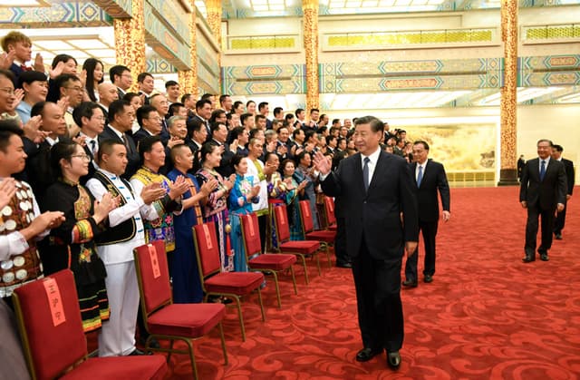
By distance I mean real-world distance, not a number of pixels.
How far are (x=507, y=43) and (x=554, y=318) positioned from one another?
1336 centimetres

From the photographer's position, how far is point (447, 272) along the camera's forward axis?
15.2 ft

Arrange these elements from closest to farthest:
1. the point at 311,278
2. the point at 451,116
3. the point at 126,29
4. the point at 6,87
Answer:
the point at 6,87
the point at 311,278
the point at 126,29
the point at 451,116

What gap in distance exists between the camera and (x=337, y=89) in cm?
1430

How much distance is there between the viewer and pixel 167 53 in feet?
29.3

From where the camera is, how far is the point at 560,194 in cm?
502

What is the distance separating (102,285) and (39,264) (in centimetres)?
44

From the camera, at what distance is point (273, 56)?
47.5ft

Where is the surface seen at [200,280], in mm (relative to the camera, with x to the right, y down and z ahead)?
(-643, 653, 3230)

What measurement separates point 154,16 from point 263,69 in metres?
6.80

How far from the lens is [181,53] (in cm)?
972

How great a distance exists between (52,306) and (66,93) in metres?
1.75

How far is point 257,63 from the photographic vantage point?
1452cm

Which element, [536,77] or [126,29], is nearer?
[126,29]

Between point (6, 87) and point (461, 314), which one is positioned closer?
point (6, 87)

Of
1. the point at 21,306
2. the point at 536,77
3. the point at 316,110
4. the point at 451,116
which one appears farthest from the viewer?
the point at 451,116

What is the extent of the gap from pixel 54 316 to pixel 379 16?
1861cm

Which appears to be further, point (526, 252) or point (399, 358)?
point (526, 252)

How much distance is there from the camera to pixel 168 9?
8.66 meters

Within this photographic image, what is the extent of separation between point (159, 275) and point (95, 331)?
409mm

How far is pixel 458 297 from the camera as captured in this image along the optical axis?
149 inches

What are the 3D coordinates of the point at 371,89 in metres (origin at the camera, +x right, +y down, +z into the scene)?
(2.60, -3.22, 14.37)

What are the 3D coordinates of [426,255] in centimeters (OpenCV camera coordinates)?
(131, 63, 430)
